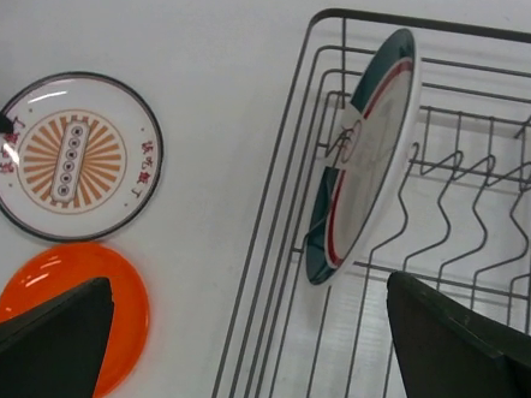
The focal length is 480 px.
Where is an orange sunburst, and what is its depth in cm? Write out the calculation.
Position in the image: (73, 158)
Endpoints: (22, 162), (125, 162)
Apparent size = 125 - 22 = 103 px
Actual size ~ 11.4 cm
Distance = focal length * actual size / apparent size = 480 * 11.4 / 103 = 53.1 cm
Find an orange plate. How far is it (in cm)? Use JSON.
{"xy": [129, 315], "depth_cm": 43.3}
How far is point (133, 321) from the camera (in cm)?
43.1
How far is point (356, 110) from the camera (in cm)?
42.6
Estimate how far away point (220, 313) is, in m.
0.437
